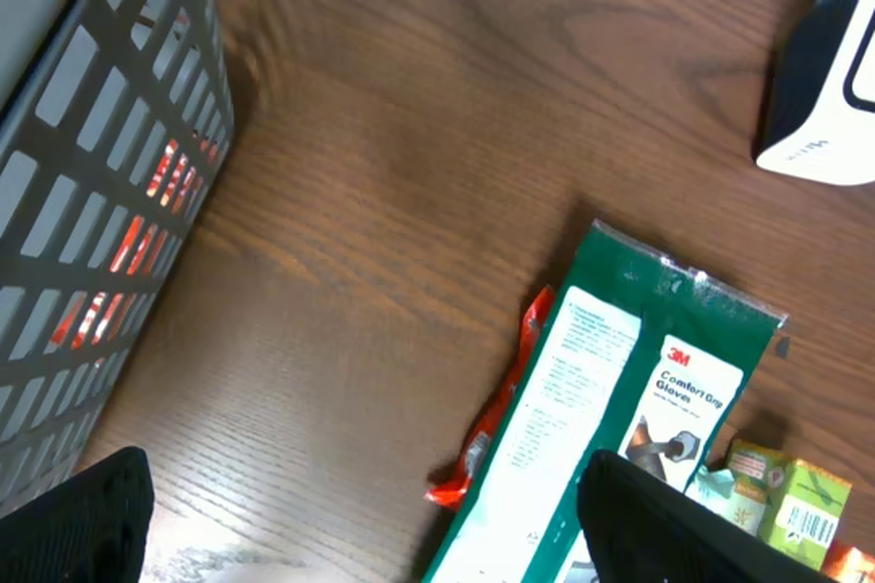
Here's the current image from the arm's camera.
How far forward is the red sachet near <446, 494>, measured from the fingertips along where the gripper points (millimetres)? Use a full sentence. The forward distance from the fingertips along the tool axis to the red sachet near <446, 494> is 185 millimetres.
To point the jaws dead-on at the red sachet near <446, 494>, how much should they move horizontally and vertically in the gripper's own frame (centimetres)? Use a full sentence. The alignment correction needed for the red sachet near <446, 494> in the gripper's own frame is 6 centimetres to the right and 20 centimetres down.
